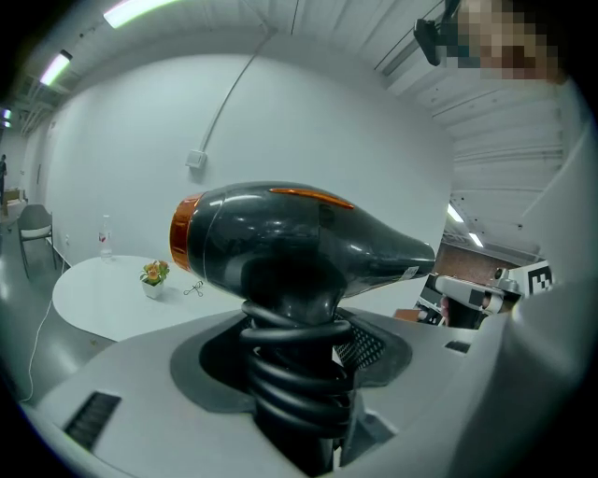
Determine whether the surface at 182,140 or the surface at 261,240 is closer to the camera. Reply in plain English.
Pretty sure it's the surface at 261,240.
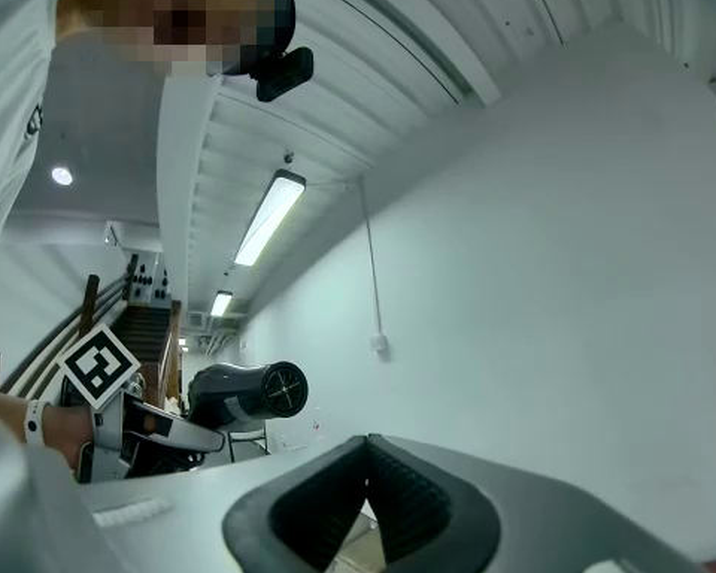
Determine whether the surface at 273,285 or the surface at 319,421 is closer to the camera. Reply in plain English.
Pretty sure it's the surface at 319,421.
